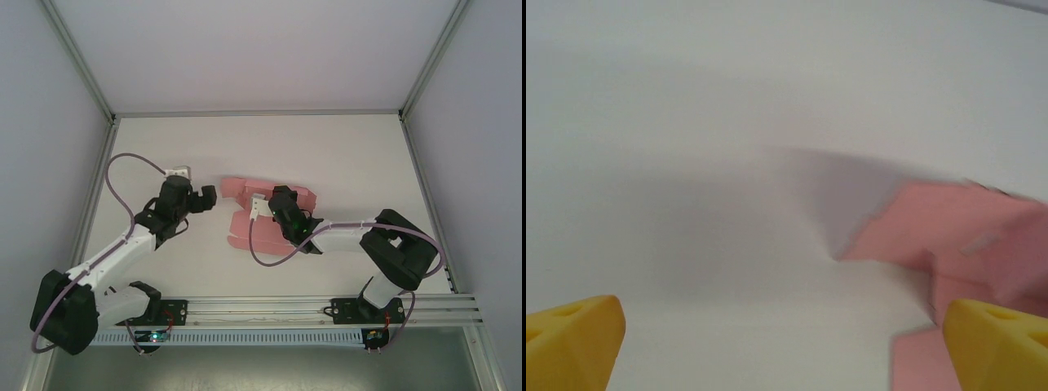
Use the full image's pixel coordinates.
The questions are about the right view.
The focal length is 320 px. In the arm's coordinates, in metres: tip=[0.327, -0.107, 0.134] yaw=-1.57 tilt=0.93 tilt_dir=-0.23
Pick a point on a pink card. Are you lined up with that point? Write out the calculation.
Pink card: at (950, 236)
Where the gripper would land, going straight down: (733, 329)
Offset right in the image ≈ 0.133 m
Offset up in the image ≈ 0.058 m
Image right, in the arm's axes = (cos(yaw), sin(yaw)) = (cos(-1.57), sin(-1.57)) = (0.001, -1.000)
Image up, in the arm's axes = (-sin(yaw), cos(yaw)) = (1.000, 0.001)
Move = offset right · image right + offset up · image up = 0.133 · (0.001, -1.000) + 0.058 · (1.000, 0.001) = (0.058, -0.133) m
Target = tip + move = (0.327, -0.107) + (0.058, -0.133) = (0.385, -0.240) m
Length of the move = √(0.058² + (-0.133)²) = 0.145 m
Lined up (within 0.02 m)? 0.145 ≥ 0.02, so no
